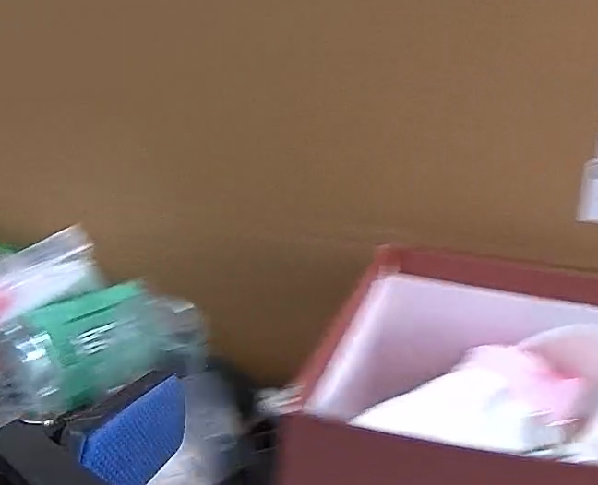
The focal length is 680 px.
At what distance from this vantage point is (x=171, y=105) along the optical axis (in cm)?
43.6

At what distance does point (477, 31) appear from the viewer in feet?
1.216

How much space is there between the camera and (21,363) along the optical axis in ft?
1.112

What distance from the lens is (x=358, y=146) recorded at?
0.410m

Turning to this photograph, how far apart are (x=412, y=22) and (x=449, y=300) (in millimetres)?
161

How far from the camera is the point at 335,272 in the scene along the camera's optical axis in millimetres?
440

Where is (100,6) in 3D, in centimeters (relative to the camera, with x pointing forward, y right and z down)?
(42.9, -13.7, -15.4)

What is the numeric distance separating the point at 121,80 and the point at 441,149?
0.215m

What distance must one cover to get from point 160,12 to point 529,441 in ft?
1.092

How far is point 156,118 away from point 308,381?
25.8cm

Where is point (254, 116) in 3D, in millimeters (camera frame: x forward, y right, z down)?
(423, -29, -78)

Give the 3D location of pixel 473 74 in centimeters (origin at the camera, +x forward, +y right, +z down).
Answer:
(37.9, 9.9, -9.7)

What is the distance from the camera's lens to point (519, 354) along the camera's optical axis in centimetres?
34.9

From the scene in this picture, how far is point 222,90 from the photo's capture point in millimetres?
423

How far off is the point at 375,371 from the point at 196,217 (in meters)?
0.155

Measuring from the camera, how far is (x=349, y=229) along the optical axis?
16.86 inches

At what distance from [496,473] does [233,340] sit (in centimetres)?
29.3

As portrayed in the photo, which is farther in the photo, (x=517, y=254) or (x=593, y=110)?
(x=517, y=254)

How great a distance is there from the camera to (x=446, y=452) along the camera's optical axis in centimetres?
20.5

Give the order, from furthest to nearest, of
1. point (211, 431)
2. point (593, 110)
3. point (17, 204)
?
point (17, 204) → point (593, 110) → point (211, 431)

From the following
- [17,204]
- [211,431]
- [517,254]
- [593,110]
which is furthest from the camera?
[17,204]

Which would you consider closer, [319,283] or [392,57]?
[392,57]
